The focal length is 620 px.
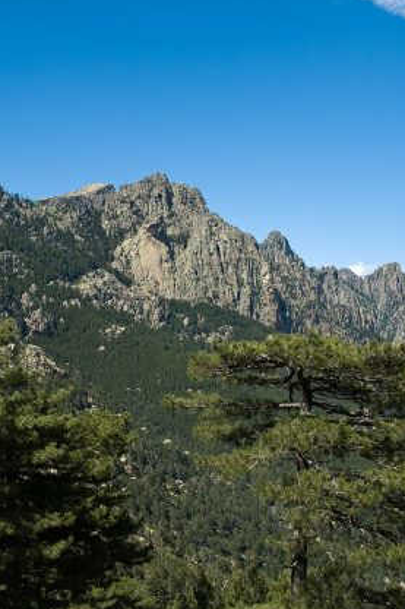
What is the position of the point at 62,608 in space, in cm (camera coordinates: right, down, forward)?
(-438, 950, 1851)

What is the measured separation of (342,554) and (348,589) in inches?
27.8

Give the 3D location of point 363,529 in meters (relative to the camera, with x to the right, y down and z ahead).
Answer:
(3.15, 4.42, 11.98)

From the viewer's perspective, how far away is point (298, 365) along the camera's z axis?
43.7 ft

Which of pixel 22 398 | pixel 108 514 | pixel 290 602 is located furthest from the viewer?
pixel 108 514

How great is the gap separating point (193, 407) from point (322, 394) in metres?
3.04

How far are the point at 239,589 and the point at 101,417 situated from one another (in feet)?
39.2

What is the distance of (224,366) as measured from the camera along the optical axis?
14.3 meters

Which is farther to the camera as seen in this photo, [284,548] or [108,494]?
[108,494]

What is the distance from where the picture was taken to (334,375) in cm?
1362

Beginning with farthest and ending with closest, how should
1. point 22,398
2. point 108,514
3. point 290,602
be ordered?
point 108,514, point 22,398, point 290,602

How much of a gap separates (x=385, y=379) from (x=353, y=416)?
3.38 feet

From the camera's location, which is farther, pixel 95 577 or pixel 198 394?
pixel 95 577

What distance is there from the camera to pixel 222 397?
46.9 ft

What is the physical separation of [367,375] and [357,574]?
13.8 ft

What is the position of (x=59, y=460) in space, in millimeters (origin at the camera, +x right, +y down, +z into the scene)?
(-3733, 4074, 15705)

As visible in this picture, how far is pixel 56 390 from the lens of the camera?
60.5 feet

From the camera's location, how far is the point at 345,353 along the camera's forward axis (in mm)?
12650

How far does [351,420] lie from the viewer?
1321 cm

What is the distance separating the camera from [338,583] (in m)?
12.3

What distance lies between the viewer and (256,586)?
24392 millimetres

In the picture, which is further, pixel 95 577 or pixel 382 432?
pixel 95 577

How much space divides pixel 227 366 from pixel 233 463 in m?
2.33
